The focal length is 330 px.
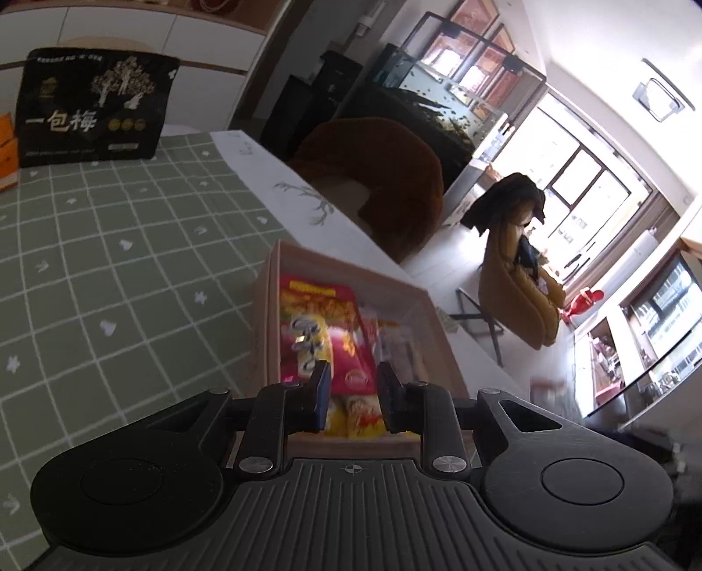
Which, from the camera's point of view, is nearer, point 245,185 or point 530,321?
point 245,185

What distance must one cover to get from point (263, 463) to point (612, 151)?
5099 millimetres

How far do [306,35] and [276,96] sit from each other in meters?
0.656

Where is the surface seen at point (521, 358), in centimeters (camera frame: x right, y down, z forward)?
(142.0, 56.4, 242.8)

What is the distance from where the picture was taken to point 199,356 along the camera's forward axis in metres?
0.260

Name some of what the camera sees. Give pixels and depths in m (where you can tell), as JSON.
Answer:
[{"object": "red snack packet", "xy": [325, 334], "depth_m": 0.300}, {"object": "brown chair", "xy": [386, 185], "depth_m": 0.969}, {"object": "green checked tablecloth", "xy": [110, 264], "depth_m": 0.264}, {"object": "pink box", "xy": [263, 308], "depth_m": 0.268}, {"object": "orange box", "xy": [7, 145]}, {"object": "black gift box", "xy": [94, 112], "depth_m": 0.292}]

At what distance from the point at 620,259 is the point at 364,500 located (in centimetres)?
488.9

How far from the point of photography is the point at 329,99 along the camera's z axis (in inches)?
78.21

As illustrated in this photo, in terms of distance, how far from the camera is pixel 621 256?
10.799 ft

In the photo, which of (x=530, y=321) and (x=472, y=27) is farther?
(x=472, y=27)

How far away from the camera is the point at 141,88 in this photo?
32.5 centimetres

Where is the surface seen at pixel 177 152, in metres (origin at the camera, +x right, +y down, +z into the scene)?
(-0.285, -0.227, 0.452)

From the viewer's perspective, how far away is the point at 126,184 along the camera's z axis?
1.127ft

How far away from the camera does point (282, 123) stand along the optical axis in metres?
2.084

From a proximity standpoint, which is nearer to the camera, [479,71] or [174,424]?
[174,424]

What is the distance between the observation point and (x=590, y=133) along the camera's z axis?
324.3 centimetres

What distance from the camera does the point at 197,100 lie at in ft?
3.535

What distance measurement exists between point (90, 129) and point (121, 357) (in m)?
0.333
